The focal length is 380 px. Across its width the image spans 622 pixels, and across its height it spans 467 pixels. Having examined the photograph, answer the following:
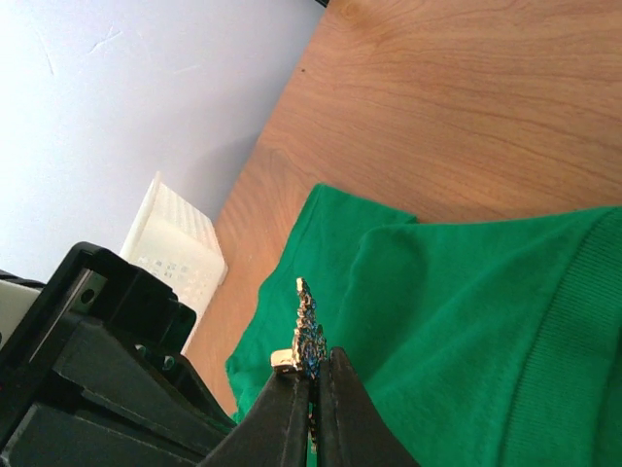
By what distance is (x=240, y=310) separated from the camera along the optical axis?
0.349 meters

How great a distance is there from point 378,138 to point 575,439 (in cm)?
19.2

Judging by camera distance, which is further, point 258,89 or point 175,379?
point 258,89

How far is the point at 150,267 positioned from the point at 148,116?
314mm

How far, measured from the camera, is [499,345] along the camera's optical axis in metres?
0.122

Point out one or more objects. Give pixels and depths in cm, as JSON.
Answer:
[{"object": "brooch", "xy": [309, 335], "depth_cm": 8.4}, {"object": "basket", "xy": [175, 244], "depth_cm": 38.7}]

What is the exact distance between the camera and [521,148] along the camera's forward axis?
14.8 centimetres

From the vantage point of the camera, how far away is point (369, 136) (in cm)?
26.1

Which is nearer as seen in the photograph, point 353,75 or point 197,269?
point 353,75

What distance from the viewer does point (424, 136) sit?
0.676ft

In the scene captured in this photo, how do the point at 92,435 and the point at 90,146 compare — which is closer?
the point at 92,435

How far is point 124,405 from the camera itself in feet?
0.406

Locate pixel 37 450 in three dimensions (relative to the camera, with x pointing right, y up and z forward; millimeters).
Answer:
(-86, -69, 119)

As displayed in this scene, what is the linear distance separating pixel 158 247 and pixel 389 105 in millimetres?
255

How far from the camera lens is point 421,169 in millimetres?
198

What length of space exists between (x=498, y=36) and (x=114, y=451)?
0.771ft

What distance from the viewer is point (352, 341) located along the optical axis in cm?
18.4

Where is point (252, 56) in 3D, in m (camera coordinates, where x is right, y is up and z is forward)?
(-0.090, 0.268, 0.582)
